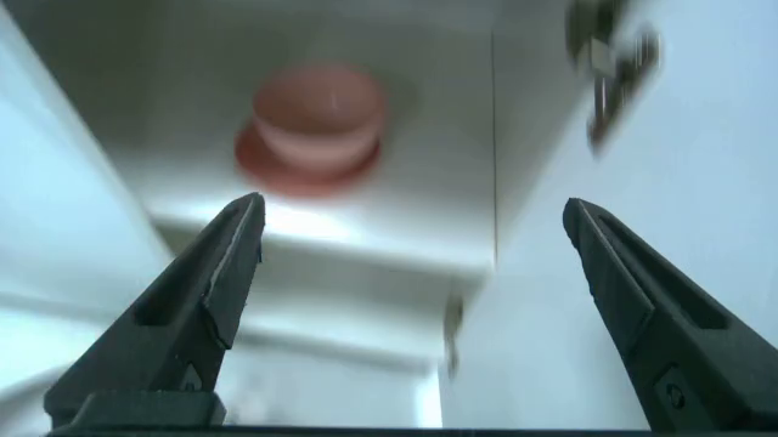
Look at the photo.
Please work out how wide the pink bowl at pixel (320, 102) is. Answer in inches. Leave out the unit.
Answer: 5.6
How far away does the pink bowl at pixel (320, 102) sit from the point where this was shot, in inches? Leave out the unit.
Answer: 19.1
